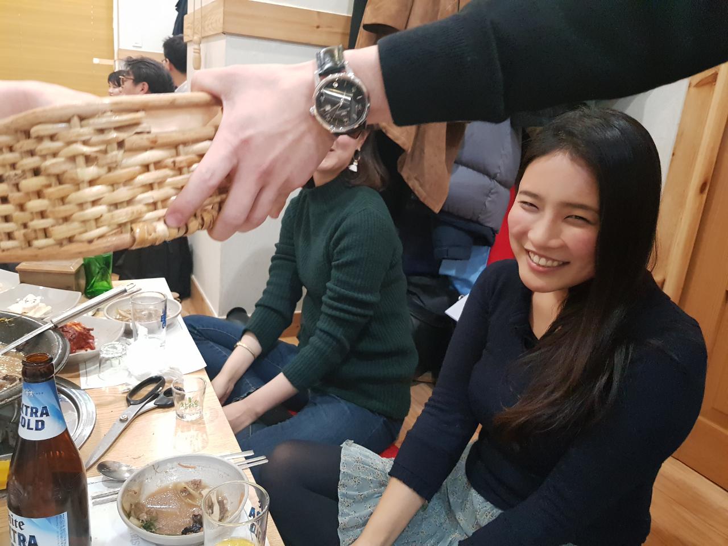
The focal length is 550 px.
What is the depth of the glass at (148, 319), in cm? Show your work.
Edges: (154, 291), (154, 344)
Physical size ≈ 10.7 cm
Apparent size = 344 − 291 = 53 px
Distance from the camera = focal length × physical size ÷ apparent size = 550 × 10.7 ÷ 53 = 111.0 cm
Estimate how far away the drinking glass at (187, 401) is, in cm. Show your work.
Edges: (188, 375), (188, 421)
Physical size ≈ 7.3 cm
Apparent size = 421 − 375 = 46 px
Distance from the camera = focal length × physical size ÷ apparent size = 550 × 7.3 ÷ 46 = 87.3 cm
